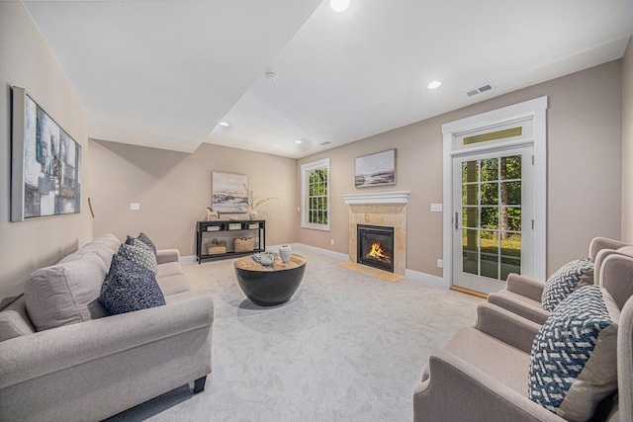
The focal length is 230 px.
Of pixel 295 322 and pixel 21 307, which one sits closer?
pixel 21 307

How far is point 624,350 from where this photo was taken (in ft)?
1.88

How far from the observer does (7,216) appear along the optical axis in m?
1.15

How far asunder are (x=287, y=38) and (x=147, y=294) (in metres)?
1.90

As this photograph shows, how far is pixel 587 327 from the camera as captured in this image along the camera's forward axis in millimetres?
692

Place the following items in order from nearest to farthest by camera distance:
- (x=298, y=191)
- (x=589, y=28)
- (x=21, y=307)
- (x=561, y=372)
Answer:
1. (x=561, y=372)
2. (x=21, y=307)
3. (x=589, y=28)
4. (x=298, y=191)

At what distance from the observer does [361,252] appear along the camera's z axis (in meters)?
4.63

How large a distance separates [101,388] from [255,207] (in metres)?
4.65

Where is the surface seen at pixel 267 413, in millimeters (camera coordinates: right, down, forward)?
(-278, 1152, 1311)

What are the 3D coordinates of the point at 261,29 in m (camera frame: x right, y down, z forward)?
(-0.36, -1.19, 1.50)

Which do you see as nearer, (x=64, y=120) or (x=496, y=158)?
(x=64, y=120)

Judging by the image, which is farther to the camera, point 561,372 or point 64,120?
point 64,120

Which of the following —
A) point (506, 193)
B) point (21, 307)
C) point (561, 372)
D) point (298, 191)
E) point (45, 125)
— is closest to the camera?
point (561, 372)

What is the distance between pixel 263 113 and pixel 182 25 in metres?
1.92

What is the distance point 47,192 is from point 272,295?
1.95 meters

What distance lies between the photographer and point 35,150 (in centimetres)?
134

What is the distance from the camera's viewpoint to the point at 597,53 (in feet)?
6.78

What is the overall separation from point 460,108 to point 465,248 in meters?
1.94

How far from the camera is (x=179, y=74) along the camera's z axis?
2.01 metres

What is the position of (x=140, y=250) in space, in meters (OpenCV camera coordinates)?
(-1.69, 0.38, 2.22)

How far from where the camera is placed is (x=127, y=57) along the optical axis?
5.90 ft

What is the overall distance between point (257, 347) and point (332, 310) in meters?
0.93

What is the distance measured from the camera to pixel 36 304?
1.09m
